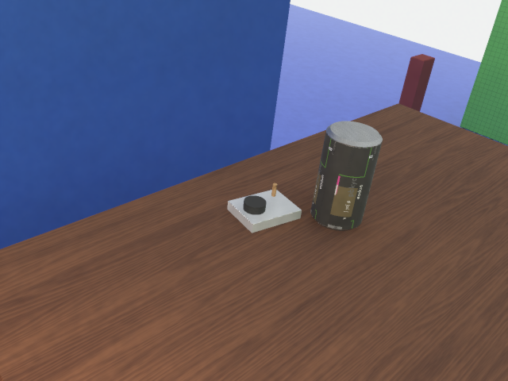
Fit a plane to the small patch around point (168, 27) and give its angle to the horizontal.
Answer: About 90°
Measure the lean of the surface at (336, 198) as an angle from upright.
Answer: About 0°
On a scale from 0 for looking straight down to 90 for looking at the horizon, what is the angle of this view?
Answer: About 59°
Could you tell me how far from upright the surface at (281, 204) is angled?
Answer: About 90°
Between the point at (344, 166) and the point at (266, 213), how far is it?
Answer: About 0.11 m
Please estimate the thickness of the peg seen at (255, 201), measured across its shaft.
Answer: About 0.03 m
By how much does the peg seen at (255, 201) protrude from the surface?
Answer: About 0.01 m
